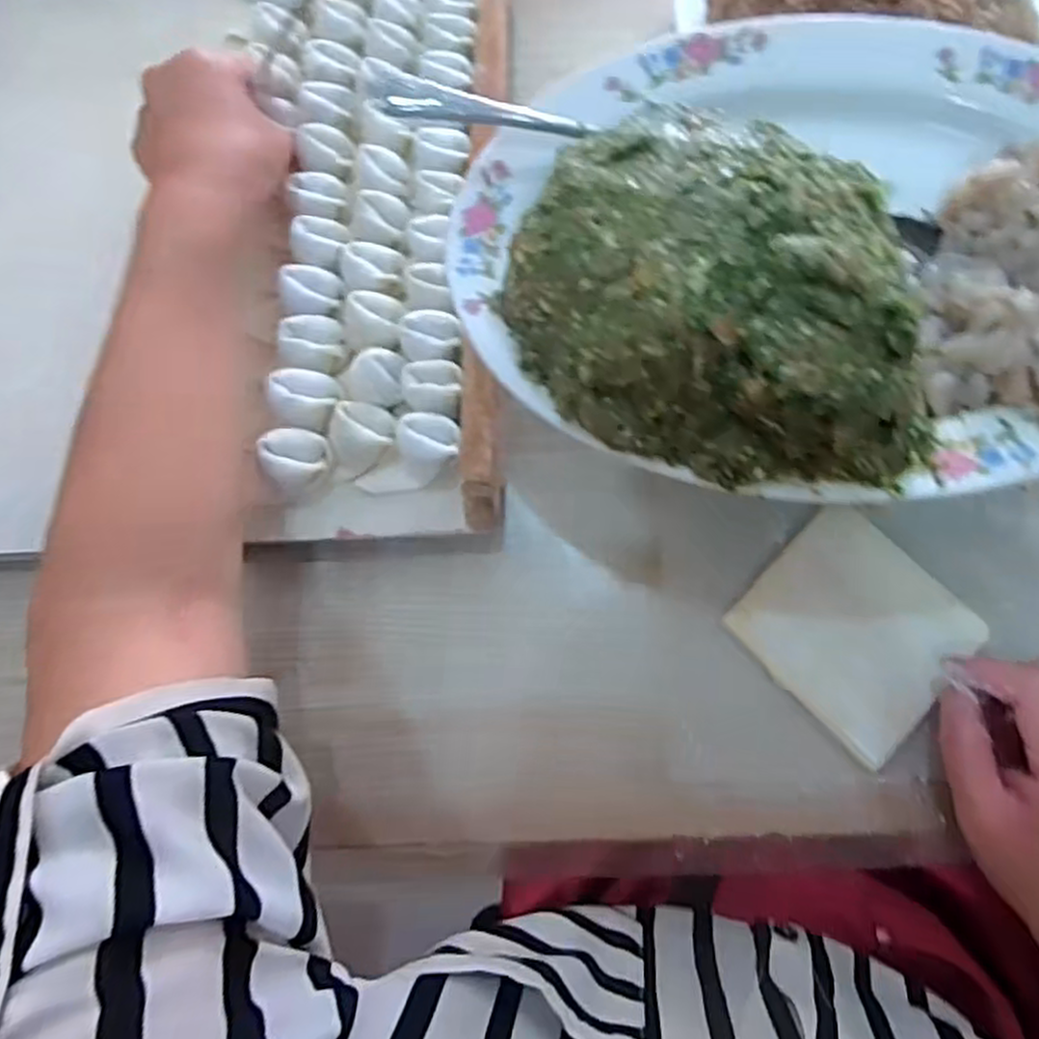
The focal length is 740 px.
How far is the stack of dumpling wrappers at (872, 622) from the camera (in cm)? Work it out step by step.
Opposite edges: (769, 564), (931, 708)
True span ~ 10.9 cm
Span in the image = sqrt((931 - 769)**2 + (708 - 564)**2) = 217 px
Depth = focal length * true span / span in the image = 740 * 10.9 / 217 = 37.2 cm
